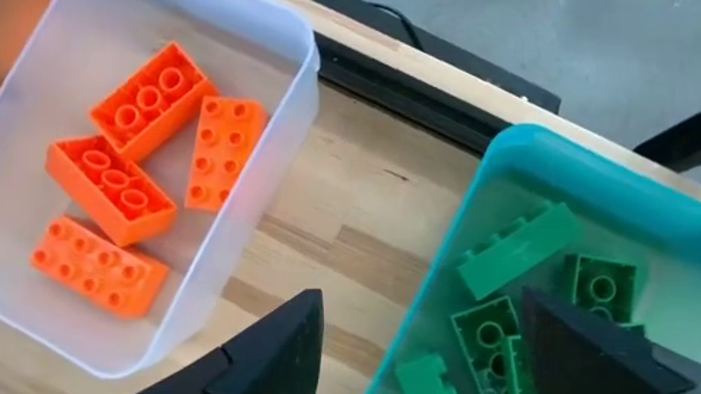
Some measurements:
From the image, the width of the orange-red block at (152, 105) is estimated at 3.7 centimeters.
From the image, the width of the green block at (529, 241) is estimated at 2.3 centimeters.
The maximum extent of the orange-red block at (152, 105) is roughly 6.4 centimeters.
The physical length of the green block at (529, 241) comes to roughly 6.6 centimeters.
